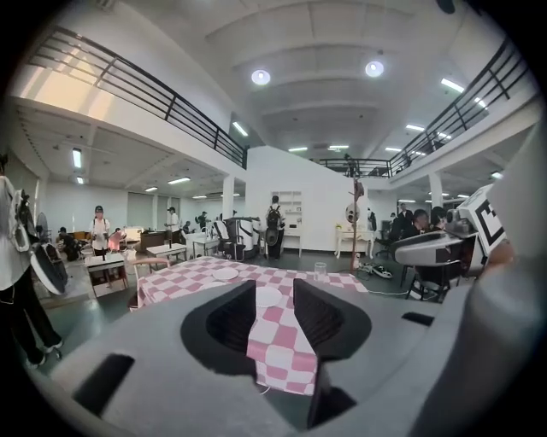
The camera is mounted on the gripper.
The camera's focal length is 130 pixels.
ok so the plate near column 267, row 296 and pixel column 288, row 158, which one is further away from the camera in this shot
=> Pixel column 288, row 158
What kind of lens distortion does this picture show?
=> fisheye, with dark rounded corners
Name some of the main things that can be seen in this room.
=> people, tables, railings, ceiling lights, pillars
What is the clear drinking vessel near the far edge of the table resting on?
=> a pink and white checked tablecloth
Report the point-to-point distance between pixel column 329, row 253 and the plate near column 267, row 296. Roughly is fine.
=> About 3.7 metres
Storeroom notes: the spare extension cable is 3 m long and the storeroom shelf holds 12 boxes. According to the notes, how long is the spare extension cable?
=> 3 m
